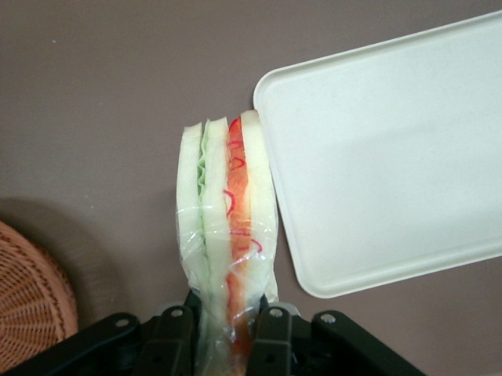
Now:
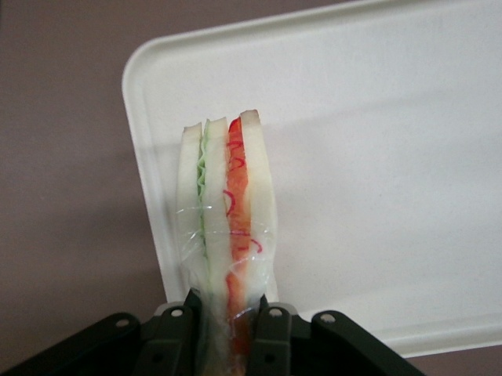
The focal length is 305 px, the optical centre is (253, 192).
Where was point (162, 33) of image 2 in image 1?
[273, 64]
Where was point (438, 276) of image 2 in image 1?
[469, 210]
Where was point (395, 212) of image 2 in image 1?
[435, 168]
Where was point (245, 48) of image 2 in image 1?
[328, 70]
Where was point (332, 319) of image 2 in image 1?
on the gripper
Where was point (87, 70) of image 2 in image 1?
[225, 91]
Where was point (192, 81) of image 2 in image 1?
[295, 93]
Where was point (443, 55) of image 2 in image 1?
[454, 64]
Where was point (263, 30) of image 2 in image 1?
[338, 58]
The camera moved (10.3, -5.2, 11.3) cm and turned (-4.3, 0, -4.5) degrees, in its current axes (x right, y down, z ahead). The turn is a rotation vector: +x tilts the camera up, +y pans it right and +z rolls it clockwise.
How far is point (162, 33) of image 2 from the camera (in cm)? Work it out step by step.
In image 1: (273, 64)
Lens distortion: small
With the camera's turn undone = (273, 64) rotated by (4.3, 0, 4.5) degrees = (285, 38)
Parallax in x = 285 − 162 = 123 px
Pixels from centre = 285 − 253 = 32 px
Depth = (focal length × move right − pixels from centre × move ahead) ÷ parallax = (305 × 10.3 − 32 × 11.3) ÷ 123 = (3141.5 − 361.6) ÷ 123 = 2779.9 ÷ 123 = 22.6 cm
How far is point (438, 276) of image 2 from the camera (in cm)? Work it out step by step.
In image 1: (469, 210)
Lens distortion: small
With the camera's turn undone = (469, 210) rotated by (4.3, 0, 4.5) degrees = (467, 204)
Parallax in y = 204 − 276 = -72 px
Pixels from centre = 204 − 192 = 12 px
Depth = (focal length × move down − pixels from centre × move ahead) ÷ parallax = (305 × (-5.2) − 12 × 11.3) ÷ (-72) = (-1586 − 135.6) ÷ (-72) = -1721.6 ÷ (-72) = 23.9 cm
